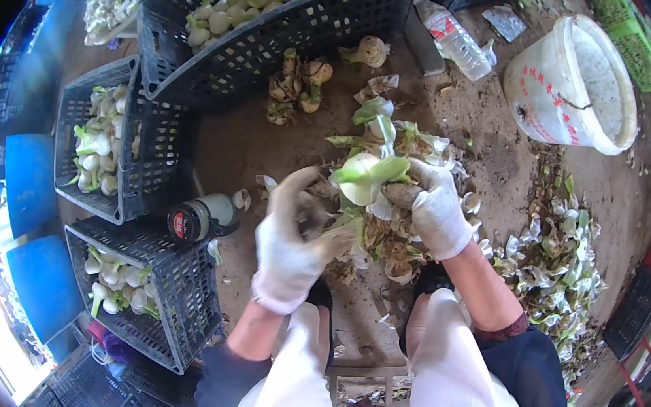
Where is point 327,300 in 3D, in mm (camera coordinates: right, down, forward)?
(2, 217, 518)

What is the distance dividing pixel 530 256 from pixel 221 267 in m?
0.793

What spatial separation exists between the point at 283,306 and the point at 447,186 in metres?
0.211

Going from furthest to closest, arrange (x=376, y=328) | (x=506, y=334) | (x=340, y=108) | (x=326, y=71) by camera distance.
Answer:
(x=376, y=328) → (x=340, y=108) → (x=326, y=71) → (x=506, y=334)

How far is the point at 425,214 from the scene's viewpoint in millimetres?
222

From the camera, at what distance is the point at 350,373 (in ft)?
1.819

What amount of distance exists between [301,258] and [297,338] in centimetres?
15.0

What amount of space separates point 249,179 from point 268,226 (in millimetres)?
305

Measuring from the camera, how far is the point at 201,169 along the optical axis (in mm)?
522

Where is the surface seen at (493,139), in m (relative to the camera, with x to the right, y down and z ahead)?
(0.360, -0.145, 0.426)

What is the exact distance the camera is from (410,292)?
504mm

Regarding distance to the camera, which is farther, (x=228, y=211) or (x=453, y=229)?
(x=228, y=211)

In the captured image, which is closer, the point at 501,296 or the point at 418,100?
the point at 501,296

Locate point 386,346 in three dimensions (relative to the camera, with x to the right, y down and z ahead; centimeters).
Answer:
(15.6, 37.0, 54.5)

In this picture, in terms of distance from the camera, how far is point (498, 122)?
41.8 centimetres

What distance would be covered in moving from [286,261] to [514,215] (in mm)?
526

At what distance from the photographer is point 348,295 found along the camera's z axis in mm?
531

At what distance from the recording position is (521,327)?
20.6cm

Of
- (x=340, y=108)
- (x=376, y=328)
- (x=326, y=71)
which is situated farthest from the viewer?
(x=376, y=328)

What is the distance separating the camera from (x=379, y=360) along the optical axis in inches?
22.00

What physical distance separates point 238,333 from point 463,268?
0.281 m

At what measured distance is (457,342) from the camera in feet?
0.775

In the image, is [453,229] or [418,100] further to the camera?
[418,100]
